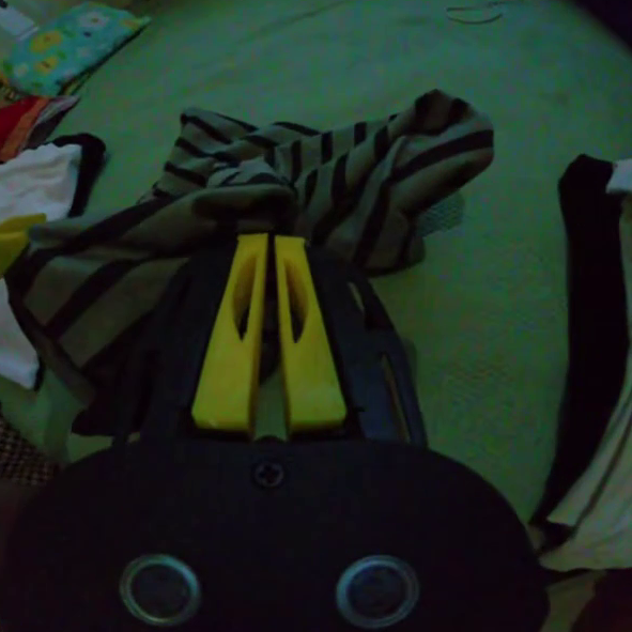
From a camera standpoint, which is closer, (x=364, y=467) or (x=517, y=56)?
(x=364, y=467)

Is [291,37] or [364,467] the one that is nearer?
[364,467]

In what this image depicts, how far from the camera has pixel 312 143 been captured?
0.322 metres

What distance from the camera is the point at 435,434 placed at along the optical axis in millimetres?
259

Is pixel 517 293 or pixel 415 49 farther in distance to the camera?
pixel 415 49

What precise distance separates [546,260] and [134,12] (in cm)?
209.9

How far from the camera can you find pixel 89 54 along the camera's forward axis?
60.2 centimetres

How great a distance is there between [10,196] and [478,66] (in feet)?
3.072

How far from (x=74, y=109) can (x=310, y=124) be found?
81.7cm

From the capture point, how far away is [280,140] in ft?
1.141

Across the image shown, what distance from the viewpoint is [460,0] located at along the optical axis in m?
0.522

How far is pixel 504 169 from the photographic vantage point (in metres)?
0.325

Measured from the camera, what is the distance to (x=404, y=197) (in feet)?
0.729

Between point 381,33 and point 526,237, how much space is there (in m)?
0.576

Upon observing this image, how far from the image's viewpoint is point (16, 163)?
0.343 metres

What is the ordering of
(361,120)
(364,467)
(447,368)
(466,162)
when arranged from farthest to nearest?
(361,120) > (447,368) > (466,162) > (364,467)

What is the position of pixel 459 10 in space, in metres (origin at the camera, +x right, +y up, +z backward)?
(0.444, 0.799, -0.499)

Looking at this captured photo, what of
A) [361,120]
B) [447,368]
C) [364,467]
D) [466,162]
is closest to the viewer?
[364,467]

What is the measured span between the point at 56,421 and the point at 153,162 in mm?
446

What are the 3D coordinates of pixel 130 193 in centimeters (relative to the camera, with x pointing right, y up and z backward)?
(-29.7, 18.7, -39.5)

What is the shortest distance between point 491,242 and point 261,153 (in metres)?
0.301

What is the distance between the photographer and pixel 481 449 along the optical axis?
25.0 cm

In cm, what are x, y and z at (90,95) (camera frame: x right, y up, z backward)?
(-69.5, 64.6, -58.4)
